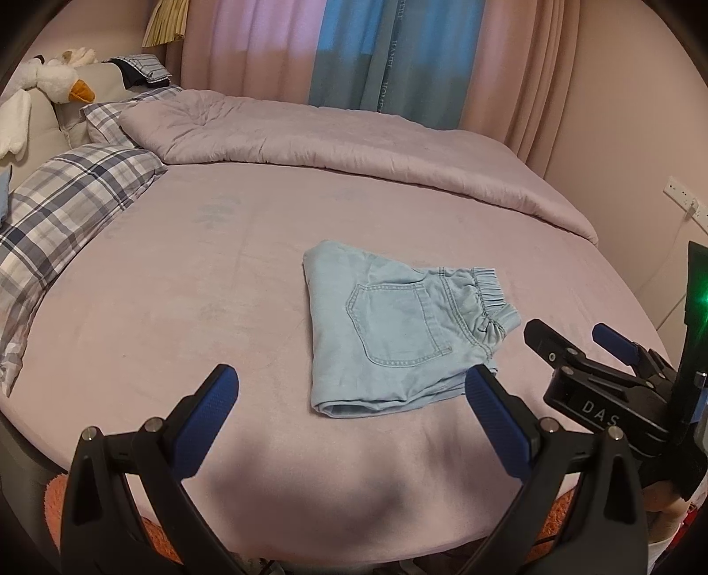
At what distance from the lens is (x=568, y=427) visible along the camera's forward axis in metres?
0.211

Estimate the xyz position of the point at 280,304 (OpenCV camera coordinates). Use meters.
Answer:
(-0.083, 0.017, 0.294)

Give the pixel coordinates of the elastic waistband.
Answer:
(486, 288)

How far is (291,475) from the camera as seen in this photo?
0.166 meters

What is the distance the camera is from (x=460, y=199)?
2.074ft

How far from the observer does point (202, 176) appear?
1.760 ft

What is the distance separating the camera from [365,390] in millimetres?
209

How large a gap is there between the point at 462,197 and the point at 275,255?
0.528 meters

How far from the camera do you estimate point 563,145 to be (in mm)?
1050

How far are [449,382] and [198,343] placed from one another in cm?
24.7

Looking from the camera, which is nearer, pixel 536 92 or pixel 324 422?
pixel 324 422

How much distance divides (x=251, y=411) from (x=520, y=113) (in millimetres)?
1676

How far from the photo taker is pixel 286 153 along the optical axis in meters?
0.601

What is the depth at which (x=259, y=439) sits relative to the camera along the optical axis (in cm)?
18.3

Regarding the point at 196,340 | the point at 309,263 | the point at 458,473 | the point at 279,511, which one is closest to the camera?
the point at 279,511

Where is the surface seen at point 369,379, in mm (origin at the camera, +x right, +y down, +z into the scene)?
(12, 76, 219)

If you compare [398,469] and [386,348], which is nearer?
[398,469]

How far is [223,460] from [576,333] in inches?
19.85
